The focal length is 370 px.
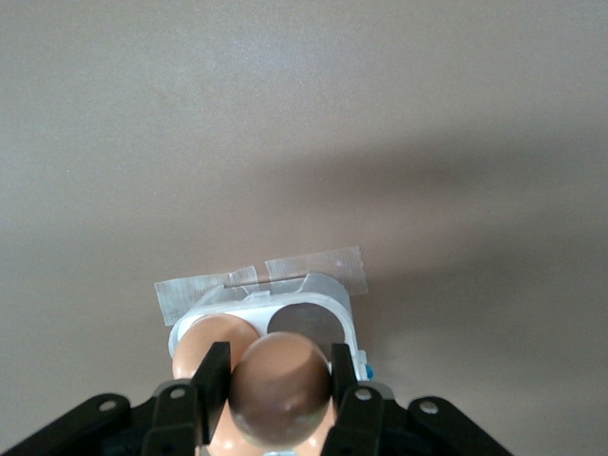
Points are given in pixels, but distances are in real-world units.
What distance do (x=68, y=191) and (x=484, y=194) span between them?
0.237m

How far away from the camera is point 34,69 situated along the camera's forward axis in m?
0.197

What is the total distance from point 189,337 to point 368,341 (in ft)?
0.352

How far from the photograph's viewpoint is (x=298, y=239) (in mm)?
213

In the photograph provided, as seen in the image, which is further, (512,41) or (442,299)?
(442,299)

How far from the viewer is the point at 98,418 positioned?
10.2cm

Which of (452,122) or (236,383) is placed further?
(452,122)

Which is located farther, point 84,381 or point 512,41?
point 84,381

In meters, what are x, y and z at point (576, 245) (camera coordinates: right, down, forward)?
(0.148, 0.009, 0.200)

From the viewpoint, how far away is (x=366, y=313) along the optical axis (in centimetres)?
22.2

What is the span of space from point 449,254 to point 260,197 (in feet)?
0.366

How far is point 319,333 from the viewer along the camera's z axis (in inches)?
7.50

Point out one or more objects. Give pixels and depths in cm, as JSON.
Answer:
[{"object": "open egg carton", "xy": [328, 314], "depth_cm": 18.5}]

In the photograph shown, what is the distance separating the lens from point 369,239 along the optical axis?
209mm

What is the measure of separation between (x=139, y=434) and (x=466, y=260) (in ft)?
0.584

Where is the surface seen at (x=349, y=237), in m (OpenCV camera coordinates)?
(0.024, 0.005, 0.210)

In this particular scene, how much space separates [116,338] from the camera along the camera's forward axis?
0.801 feet

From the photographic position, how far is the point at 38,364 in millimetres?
256
